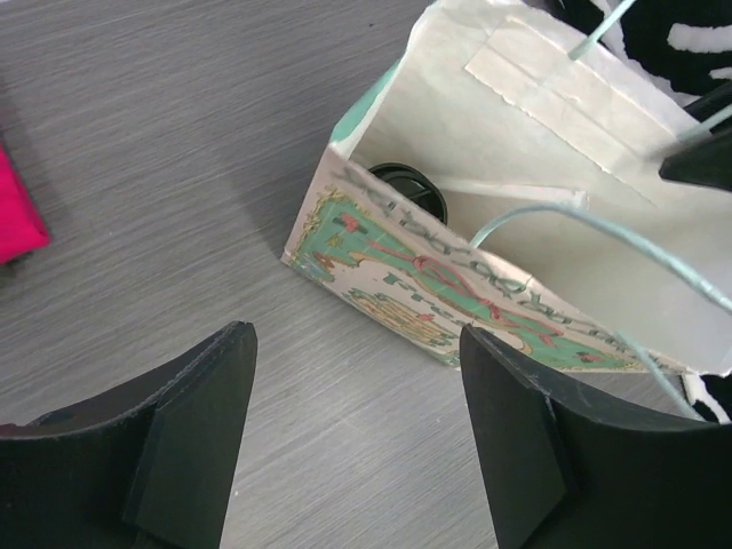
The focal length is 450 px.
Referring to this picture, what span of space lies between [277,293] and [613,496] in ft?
1.27

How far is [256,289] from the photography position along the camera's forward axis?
0.42m

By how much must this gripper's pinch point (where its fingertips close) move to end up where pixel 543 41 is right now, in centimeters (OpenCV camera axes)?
(9.6, -14.2, 8.4)

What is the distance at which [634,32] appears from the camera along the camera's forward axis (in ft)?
1.61

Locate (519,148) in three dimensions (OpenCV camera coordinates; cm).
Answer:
(9.9, -8.3, 28.9)

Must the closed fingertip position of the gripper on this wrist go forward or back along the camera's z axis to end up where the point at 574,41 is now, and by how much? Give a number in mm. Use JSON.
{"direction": "forward", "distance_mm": 81}

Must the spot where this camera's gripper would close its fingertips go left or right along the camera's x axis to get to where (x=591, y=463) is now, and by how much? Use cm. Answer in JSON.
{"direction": "right", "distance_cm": 3.6}

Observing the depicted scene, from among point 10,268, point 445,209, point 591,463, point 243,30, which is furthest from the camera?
point 243,30

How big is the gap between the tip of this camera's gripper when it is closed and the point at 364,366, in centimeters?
30.3

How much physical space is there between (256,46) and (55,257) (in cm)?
27.5

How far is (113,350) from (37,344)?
0.06 m

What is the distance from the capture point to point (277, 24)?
17.93 inches

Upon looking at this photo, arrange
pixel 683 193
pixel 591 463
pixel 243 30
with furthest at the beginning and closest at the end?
pixel 243 30 > pixel 683 193 > pixel 591 463

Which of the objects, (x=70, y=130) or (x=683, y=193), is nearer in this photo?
(x=683, y=193)

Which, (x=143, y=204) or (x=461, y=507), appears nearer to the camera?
(x=143, y=204)

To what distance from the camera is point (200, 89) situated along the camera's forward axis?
430 millimetres

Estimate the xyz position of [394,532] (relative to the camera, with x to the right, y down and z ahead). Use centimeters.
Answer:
(2.6, 25.0, 43.6)

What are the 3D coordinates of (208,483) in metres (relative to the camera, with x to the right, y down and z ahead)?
(-0.037, 0.048, 0.103)

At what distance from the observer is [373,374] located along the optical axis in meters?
0.45

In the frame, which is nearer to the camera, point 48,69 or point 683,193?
point 683,193

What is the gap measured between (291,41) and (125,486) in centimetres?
47.8

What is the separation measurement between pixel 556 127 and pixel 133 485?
27.8 cm

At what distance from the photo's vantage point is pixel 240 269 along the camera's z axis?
423 mm

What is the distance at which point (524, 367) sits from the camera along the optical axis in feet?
0.34

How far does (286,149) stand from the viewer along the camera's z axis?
446mm

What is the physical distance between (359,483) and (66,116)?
1.422ft

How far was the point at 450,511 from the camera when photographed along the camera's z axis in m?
0.45
